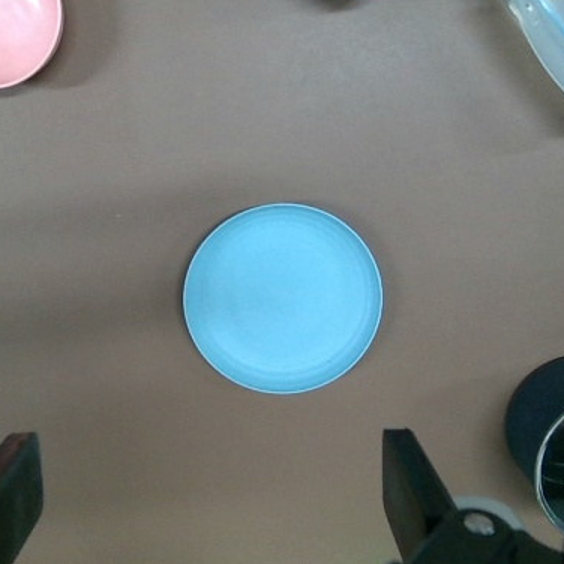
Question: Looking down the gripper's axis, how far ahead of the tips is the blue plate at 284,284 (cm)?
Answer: Approx. 43.1 cm

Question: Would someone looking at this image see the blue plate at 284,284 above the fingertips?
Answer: Yes

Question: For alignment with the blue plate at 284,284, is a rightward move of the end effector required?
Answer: Yes

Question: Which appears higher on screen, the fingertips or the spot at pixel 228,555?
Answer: The fingertips

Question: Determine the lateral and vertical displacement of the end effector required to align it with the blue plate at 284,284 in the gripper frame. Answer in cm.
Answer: Right 4.7 cm / down 4.9 cm

